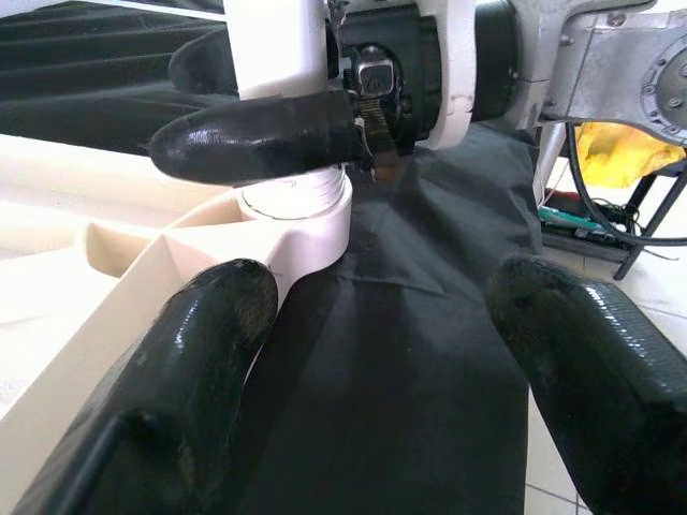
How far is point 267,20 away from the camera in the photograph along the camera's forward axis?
13.1cm

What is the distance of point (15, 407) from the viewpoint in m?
0.113

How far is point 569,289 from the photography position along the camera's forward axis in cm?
7.4

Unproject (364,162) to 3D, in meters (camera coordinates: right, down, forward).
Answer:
(0.005, -0.032, 0.148)

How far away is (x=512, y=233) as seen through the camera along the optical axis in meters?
0.256

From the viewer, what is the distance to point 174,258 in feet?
0.576

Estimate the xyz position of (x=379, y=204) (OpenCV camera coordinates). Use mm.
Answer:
(18, -32, 271)

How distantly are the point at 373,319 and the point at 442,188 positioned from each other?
0.125 metres

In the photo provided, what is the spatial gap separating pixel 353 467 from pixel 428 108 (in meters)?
0.126

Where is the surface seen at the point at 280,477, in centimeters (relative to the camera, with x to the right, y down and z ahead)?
(-2.4, 7.6, 14.8)

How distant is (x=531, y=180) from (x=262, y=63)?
0.755 ft

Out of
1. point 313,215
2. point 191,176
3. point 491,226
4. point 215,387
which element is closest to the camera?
point 215,387

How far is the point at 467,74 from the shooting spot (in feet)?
0.453

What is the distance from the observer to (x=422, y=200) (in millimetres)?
276

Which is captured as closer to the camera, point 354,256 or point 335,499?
point 335,499

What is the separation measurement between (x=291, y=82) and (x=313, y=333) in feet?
0.349

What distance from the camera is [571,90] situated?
0.510 ft

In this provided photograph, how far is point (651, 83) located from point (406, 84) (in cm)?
8.5

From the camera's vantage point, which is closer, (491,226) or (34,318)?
(34,318)

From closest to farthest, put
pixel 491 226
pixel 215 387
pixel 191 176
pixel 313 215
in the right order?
pixel 215 387 → pixel 191 176 → pixel 313 215 → pixel 491 226

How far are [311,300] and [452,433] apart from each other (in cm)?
8.6

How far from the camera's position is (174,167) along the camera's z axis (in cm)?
13.1

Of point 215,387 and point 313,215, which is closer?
point 215,387
